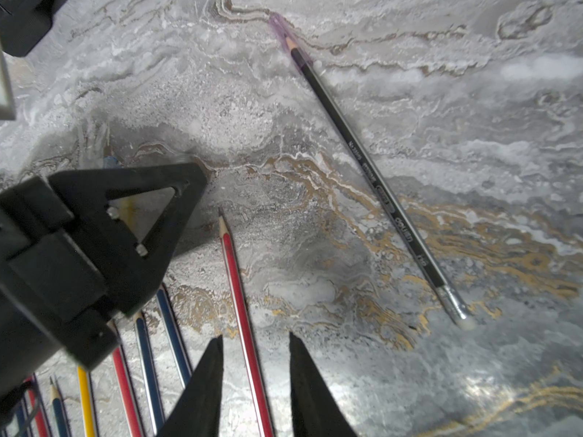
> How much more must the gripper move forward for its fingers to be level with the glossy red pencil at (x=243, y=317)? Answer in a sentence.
Counting only the direction the gripper points, the glossy red pencil at (x=243, y=317) is ahead of the jaw tips by 1.9in.
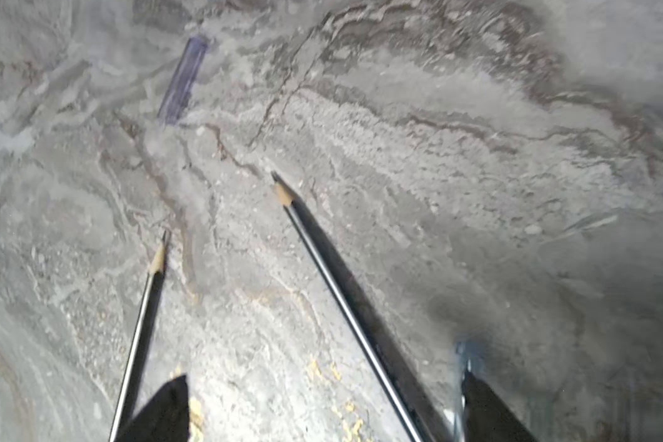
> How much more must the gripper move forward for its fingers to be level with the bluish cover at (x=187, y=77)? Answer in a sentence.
Counting only the direction the gripper points, the bluish cover at (x=187, y=77) is ahead of the jaw tips by 6.7in.
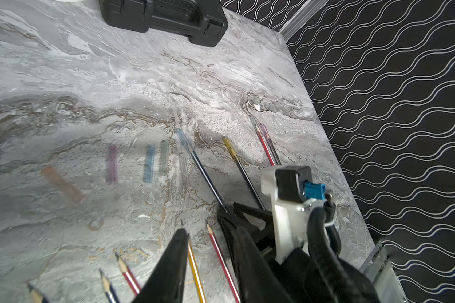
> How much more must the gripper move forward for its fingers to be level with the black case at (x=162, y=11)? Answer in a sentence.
Counting only the direction the gripper points, the black case at (x=162, y=11) is ahead of the jaw tips by 12.0in.
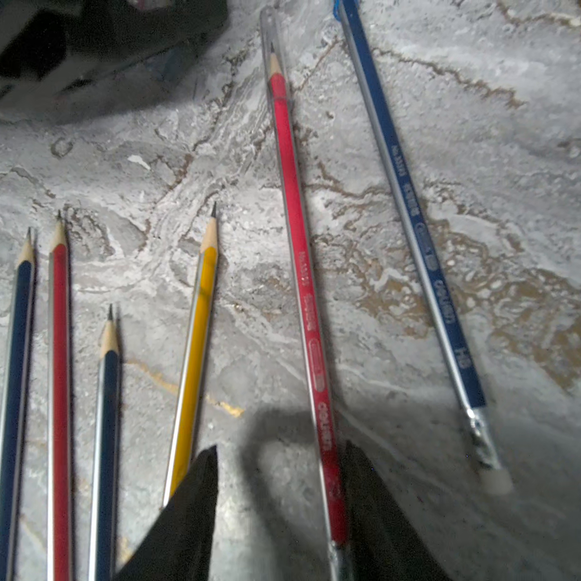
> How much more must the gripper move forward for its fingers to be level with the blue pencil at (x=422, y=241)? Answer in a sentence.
Counting only the direction the gripper points, the blue pencil at (x=422, y=241) is ahead of the jaw tips by 1.4in.
